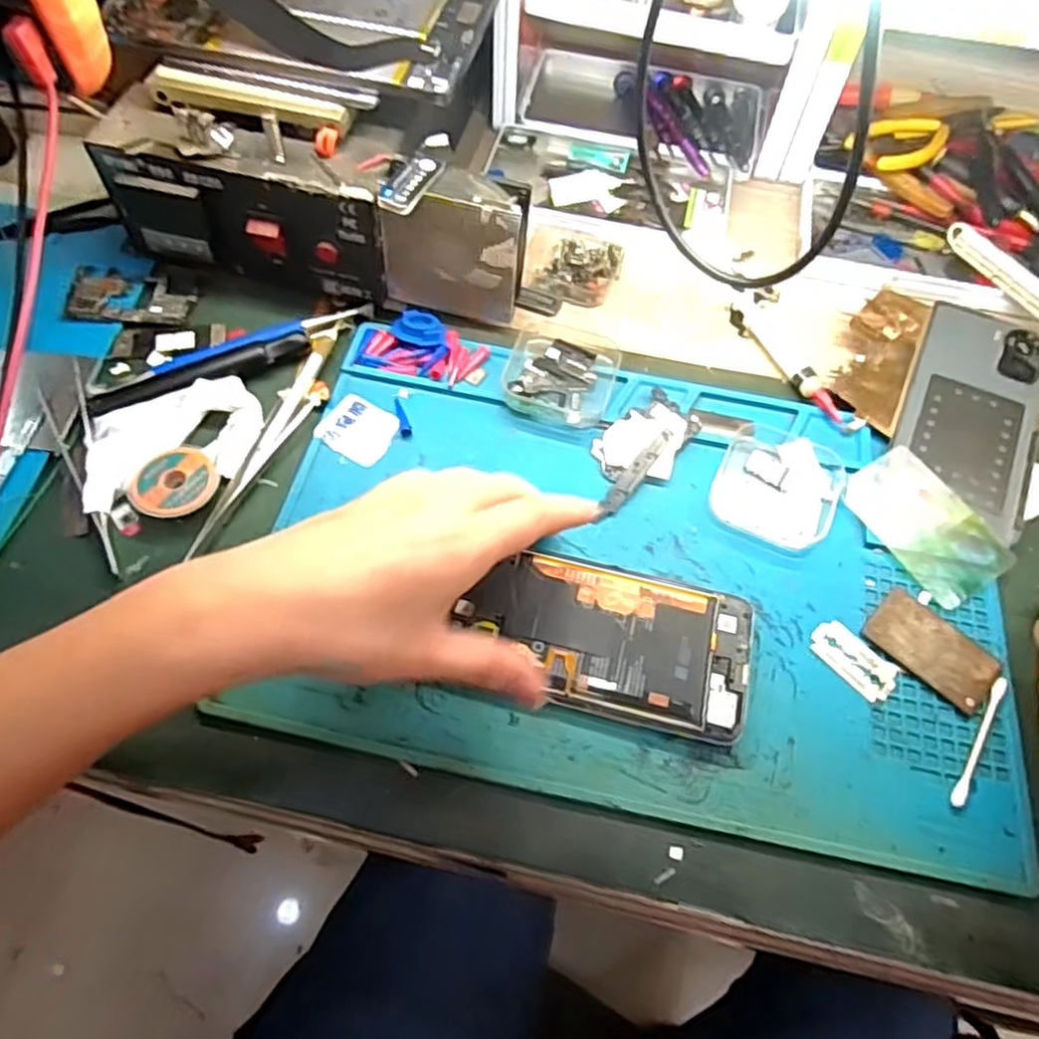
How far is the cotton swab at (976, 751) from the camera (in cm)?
34.0
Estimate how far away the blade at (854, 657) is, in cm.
35.7
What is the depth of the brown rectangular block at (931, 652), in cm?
36.0
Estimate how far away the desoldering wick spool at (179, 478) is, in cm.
38.2
